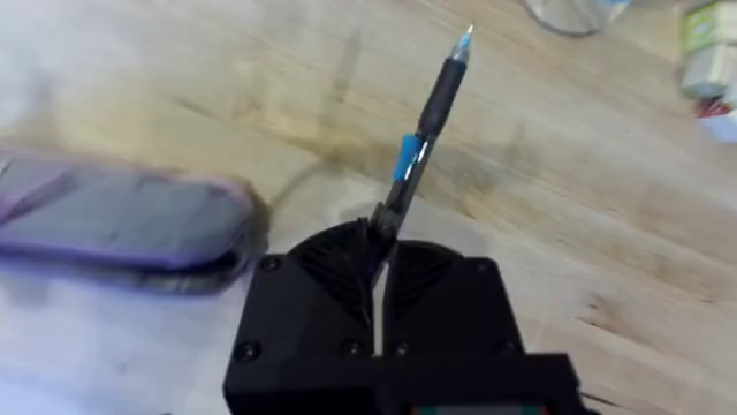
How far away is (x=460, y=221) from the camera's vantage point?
1.121 feet

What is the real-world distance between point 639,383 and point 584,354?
59 mm

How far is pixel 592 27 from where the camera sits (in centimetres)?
33.1

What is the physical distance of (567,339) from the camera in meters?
0.36

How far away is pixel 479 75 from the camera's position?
33.3cm

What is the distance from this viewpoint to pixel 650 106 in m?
0.35

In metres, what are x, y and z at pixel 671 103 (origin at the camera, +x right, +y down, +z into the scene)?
(0.249, -0.082, 0.351)

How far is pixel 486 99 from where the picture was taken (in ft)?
1.10

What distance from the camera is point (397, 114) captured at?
0.33 m

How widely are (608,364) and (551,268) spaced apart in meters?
0.10

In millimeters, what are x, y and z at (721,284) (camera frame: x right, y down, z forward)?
(305, 73, 369)

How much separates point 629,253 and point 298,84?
30.7 centimetres

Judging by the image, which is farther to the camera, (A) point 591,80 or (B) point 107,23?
(A) point 591,80

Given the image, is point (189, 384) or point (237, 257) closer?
point (237, 257)

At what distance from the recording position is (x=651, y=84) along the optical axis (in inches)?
13.69

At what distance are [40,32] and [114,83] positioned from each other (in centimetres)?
6.0

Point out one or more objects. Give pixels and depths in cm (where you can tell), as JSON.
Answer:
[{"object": "dark pen", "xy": [422, 127]}, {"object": "bag", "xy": [127, 226], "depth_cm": 23.7}]
